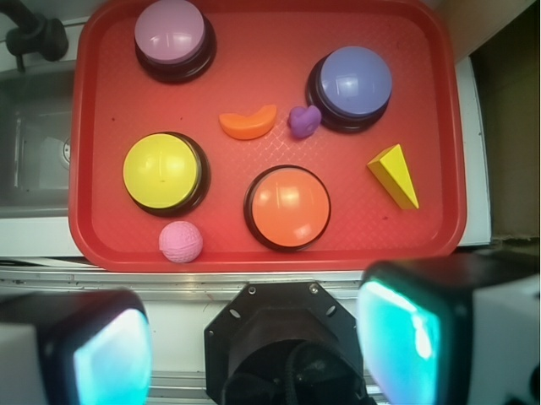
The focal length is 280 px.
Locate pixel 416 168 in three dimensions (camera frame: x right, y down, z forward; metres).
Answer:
(0.172, -0.041, 0.295)

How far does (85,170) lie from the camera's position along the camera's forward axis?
281mm

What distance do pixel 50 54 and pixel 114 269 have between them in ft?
0.818

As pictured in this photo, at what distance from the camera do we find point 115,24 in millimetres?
296

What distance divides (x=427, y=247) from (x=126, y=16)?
0.417 metres

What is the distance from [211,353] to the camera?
0.262 meters

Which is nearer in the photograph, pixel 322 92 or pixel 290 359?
pixel 290 359

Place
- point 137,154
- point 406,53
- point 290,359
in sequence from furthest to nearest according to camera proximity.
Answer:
1. point 406,53
2. point 137,154
3. point 290,359

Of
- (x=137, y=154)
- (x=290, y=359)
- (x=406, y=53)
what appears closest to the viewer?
(x=290, y=359)

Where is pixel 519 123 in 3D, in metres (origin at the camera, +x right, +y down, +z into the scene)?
(0.283, -0.090, 0.271)

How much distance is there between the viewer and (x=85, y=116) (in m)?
0.282

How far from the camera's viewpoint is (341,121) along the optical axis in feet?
0.912

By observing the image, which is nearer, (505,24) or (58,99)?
(505,24)

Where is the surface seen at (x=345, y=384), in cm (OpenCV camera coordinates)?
(6.3, 12.6, 19.0)

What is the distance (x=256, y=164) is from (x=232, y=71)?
106 mm

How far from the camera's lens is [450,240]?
0.913 feet

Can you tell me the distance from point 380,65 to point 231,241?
0.230 meters

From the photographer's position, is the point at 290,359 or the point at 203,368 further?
the point at 203,368

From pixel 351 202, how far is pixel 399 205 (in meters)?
0.050

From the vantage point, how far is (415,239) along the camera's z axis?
0.952ft

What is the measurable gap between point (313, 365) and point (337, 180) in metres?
0.178

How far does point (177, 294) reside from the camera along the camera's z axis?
28.0 cm

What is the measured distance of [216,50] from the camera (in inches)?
11.71
